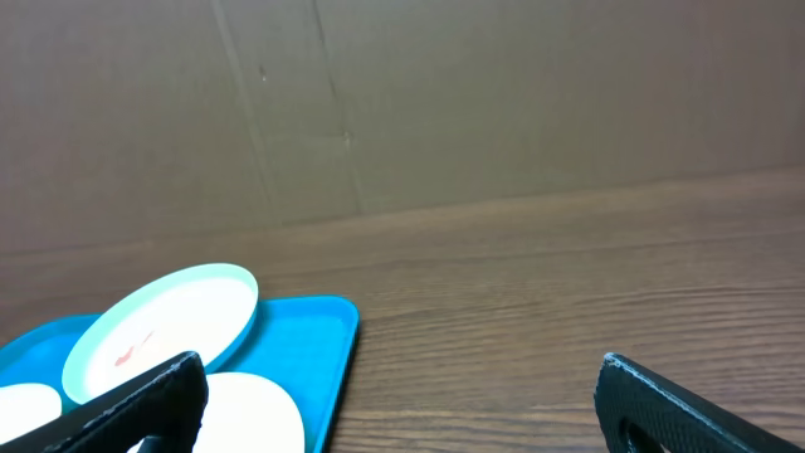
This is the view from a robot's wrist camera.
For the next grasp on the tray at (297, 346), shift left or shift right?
left
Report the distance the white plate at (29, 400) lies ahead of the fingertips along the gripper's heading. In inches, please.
7.6 inches
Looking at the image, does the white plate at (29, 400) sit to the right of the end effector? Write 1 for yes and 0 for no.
0
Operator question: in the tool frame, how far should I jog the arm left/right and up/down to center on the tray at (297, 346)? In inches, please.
left by 3.9 inches; down by 7.8 inches
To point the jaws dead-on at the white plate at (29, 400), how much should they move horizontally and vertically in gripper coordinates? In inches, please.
left by 13.2 inches; down by 8.9 inches
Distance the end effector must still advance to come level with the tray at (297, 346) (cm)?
23.5 centimetres
